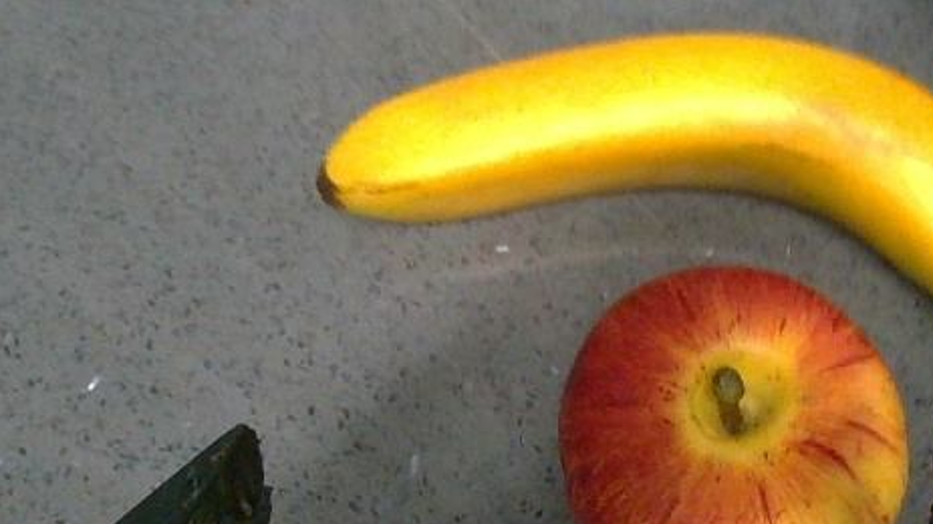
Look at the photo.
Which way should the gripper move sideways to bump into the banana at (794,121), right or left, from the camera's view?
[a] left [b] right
b
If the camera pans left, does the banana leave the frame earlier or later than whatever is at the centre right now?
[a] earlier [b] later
a
